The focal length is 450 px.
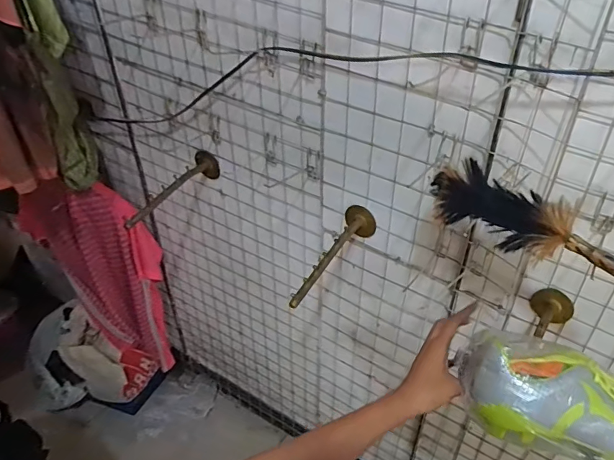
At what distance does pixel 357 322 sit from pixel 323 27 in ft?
2.168

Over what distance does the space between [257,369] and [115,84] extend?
3.069 feet

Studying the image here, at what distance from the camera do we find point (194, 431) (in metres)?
1.651

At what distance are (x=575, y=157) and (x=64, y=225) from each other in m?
1.407

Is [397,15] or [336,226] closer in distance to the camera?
[397,15]

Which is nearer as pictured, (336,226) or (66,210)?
(336,226)

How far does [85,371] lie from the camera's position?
1.652 m

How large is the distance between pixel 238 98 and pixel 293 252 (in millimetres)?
375

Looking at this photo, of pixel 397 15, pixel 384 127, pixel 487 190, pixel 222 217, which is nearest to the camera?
pixel 487 190

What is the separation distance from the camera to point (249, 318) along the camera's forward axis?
55.01 inches

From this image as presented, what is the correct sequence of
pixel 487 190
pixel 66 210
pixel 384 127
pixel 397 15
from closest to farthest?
pixel 487 190
pixel 397 15
pixel 384 127
pixel 66 210

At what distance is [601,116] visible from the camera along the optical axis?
1.852ft

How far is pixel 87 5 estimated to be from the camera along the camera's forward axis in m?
1.162

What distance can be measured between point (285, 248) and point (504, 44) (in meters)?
0.704

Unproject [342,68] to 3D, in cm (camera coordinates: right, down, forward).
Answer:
(6.7, -28.2, 80.6)

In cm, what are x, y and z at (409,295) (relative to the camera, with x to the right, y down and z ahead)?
(22.7, 14.4, 96.3)

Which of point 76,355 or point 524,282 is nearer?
point 524,282

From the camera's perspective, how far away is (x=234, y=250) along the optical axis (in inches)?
51.39

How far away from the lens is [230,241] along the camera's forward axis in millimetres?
1292

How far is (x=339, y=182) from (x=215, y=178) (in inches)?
14.86

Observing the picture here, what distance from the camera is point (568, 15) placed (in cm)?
53.7

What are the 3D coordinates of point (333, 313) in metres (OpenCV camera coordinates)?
(0.075, 0.217, 1.166)

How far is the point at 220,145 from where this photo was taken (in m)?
1.106
